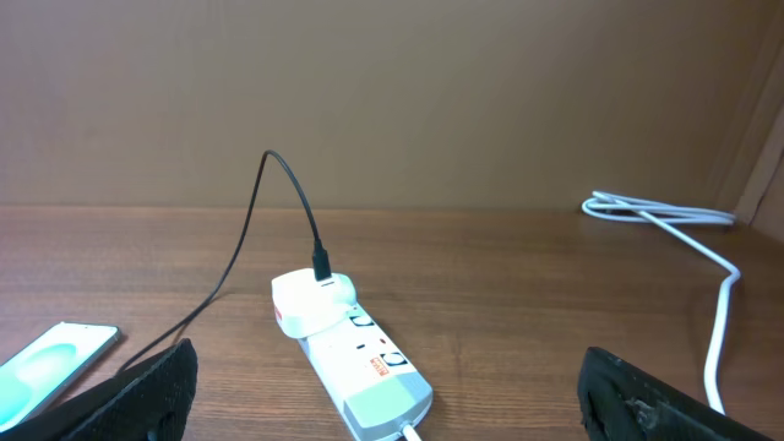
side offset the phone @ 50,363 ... left 28 cm
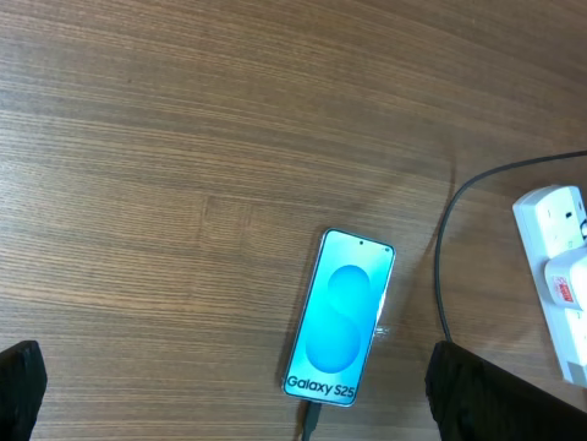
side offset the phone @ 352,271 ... right 10 cm
